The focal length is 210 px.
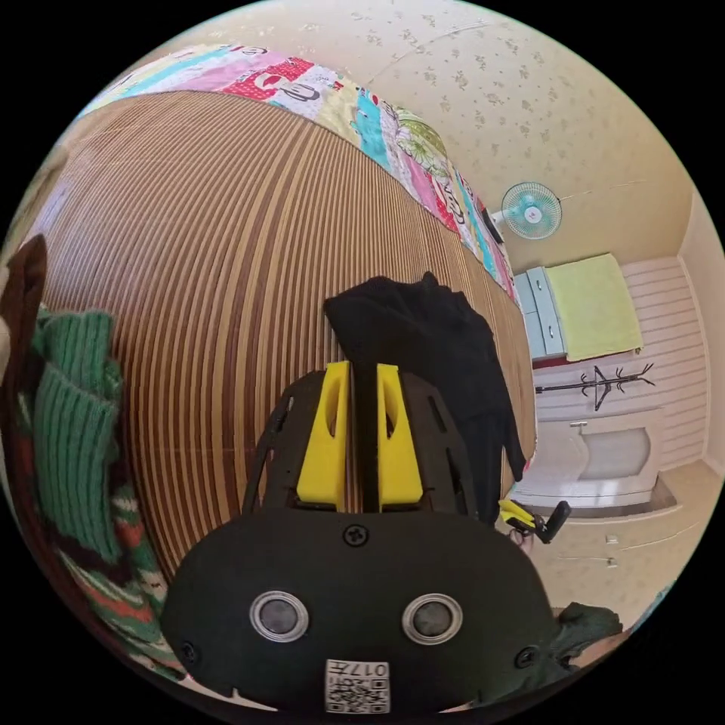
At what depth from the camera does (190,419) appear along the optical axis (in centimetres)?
11.8

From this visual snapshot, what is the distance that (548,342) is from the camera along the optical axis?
4.930 feet

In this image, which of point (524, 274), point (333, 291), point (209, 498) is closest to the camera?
point (209, 498)

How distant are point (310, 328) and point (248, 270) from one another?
79 mm

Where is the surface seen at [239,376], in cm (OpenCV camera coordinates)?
(-9.7, 0.5, 14.7)

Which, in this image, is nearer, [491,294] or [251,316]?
[251,316]

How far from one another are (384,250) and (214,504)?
0.360 metres

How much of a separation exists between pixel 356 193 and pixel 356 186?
0.071 ft

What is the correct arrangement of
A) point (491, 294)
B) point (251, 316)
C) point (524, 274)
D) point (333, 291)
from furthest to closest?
1. point (524, 274)
2. point (491, 294)
3. point (333, 291)
4. point (251, 316)

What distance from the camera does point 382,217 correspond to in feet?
0.996

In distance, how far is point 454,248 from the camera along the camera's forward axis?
0.495m

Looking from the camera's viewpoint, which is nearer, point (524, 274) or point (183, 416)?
point (183, 416)

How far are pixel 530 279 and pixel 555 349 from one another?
742 mm

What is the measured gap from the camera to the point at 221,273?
14.2 centimetres

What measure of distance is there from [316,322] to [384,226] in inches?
9.00

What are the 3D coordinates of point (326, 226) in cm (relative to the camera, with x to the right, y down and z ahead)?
(-4.7, -17.3, 22.1)

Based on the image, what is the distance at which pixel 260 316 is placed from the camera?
16.4cm

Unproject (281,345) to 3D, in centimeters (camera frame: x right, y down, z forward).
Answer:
(-7.2, -2.1, 17.4)

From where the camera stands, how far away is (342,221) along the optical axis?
0.242m

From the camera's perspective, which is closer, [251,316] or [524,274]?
[251,316]

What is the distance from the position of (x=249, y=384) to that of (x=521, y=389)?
960 mm

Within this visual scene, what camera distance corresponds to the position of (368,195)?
0.940 feet

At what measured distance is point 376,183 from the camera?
1.014 ft
